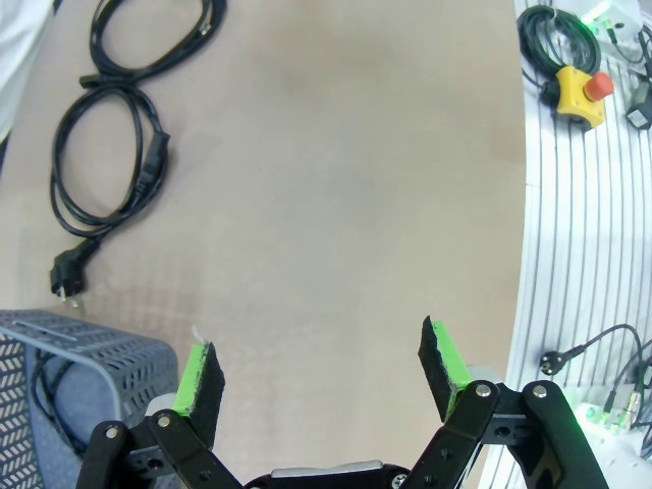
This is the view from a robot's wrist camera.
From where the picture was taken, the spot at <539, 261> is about 0.47 metres away.
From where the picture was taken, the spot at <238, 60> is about 0.33 metres away.
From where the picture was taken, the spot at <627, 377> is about 0.45 metres away.
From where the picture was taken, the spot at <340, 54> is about 0.33 metres away.
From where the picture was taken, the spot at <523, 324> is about 0.47 metres away.
